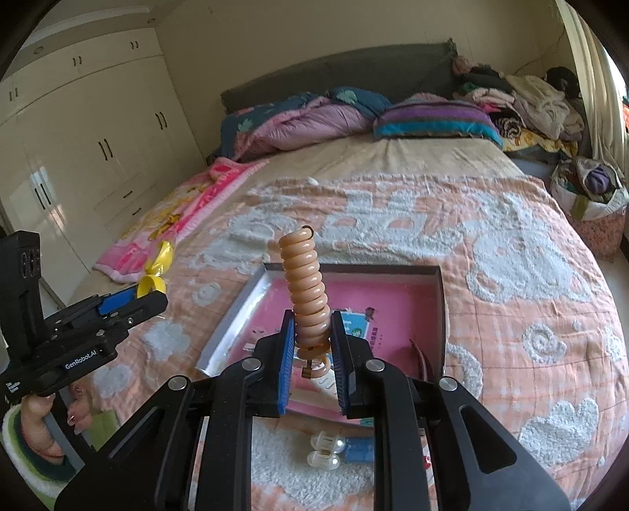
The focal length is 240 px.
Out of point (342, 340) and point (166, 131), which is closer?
point (342, 340)

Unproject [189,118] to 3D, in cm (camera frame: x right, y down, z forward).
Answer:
(-151.8, -166.9, 229.8)

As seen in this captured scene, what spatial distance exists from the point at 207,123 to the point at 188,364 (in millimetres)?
2817

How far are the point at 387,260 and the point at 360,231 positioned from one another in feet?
0.382

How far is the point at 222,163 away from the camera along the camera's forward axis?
125.5 centimetres

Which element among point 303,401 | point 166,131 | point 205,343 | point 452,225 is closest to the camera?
point 303,401

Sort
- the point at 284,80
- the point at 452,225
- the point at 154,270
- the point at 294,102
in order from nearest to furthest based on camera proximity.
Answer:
the point at 154,270
the point at 452,225
the point at 294,102
the point at 284,80

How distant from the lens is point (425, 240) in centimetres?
42.1

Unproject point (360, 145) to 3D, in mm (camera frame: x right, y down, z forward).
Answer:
(219, -518, 1044)

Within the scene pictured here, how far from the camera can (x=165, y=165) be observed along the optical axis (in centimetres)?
217.5

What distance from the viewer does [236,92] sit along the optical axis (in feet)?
6.175

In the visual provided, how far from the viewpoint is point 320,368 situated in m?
0.115

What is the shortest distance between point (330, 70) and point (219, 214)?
162.7 cm

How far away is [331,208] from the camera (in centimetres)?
60.0

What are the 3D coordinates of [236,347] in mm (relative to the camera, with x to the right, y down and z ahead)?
(-122, 143, 342)

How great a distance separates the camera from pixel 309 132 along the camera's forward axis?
1186 mm

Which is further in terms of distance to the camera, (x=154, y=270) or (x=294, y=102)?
(x=294, y=102)

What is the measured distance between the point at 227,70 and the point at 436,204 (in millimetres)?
2527

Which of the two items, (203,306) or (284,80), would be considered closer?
(203,306)

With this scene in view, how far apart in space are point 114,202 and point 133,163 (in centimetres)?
45.7

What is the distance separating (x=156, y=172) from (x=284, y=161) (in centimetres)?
184.2

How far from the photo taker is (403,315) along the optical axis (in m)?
0.311

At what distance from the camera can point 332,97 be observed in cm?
113.3
